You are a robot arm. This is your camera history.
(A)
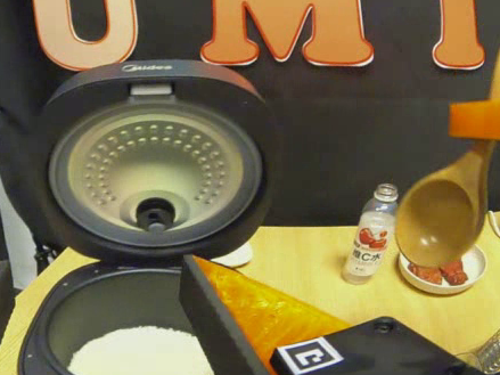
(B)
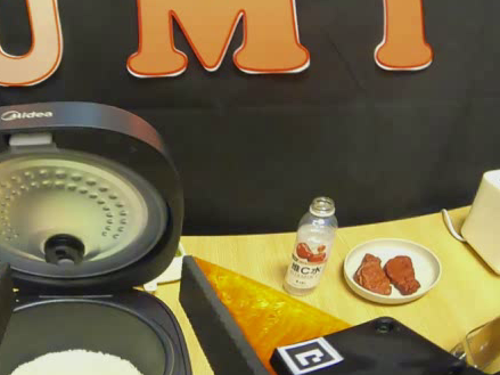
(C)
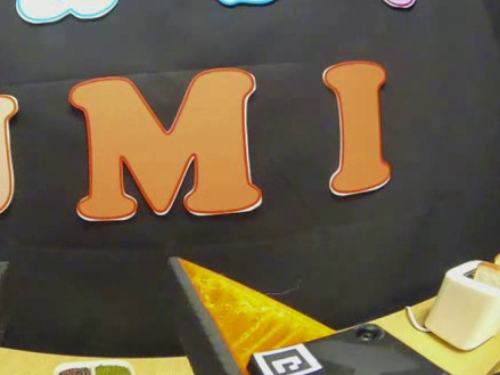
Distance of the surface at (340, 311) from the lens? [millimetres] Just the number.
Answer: 861
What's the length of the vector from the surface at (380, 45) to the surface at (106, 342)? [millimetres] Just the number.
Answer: 953
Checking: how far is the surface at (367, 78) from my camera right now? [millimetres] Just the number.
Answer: 753
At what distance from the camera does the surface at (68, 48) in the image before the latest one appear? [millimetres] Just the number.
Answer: 604
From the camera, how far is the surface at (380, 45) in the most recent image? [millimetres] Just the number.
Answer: 758
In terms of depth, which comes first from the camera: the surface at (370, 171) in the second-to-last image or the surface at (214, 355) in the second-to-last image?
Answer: surface at (214, 355) in the second-to-last image
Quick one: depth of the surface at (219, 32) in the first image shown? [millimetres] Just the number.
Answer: 663
